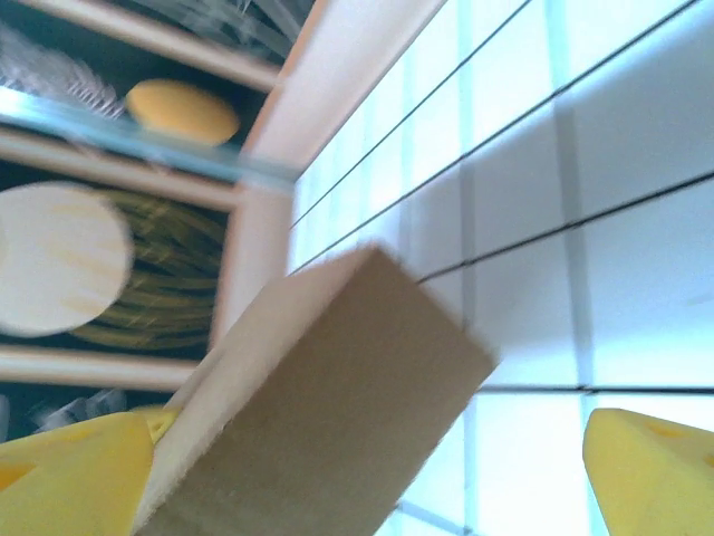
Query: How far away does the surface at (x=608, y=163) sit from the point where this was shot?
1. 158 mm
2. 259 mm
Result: 2
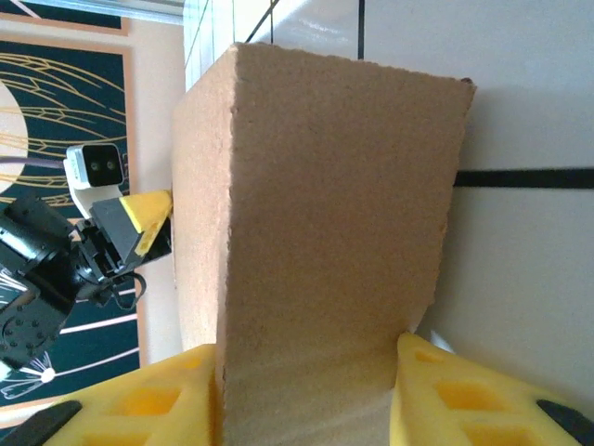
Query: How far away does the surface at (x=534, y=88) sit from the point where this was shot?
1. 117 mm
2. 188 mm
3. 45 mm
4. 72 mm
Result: 4
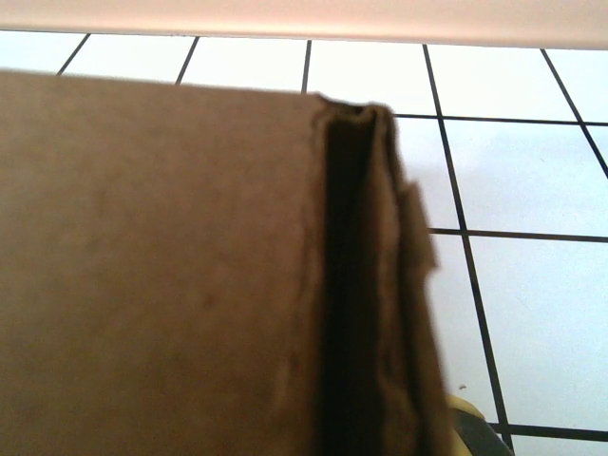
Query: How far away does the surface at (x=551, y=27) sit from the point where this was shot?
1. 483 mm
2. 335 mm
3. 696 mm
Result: 2
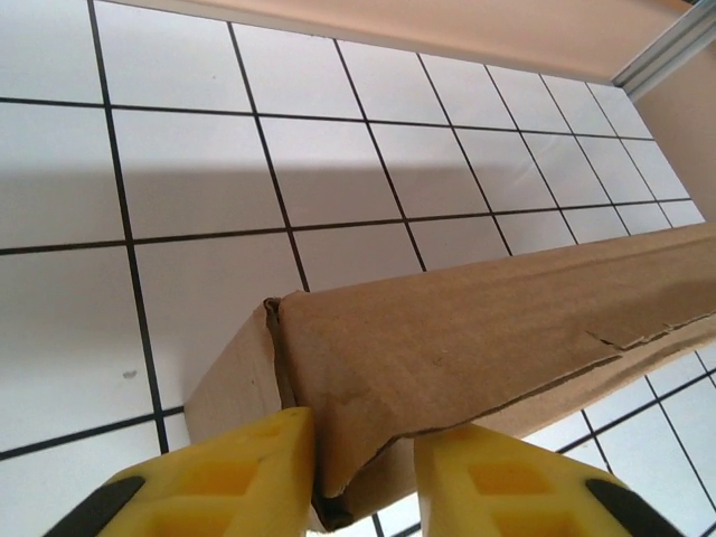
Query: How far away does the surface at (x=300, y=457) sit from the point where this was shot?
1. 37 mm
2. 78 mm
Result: 2
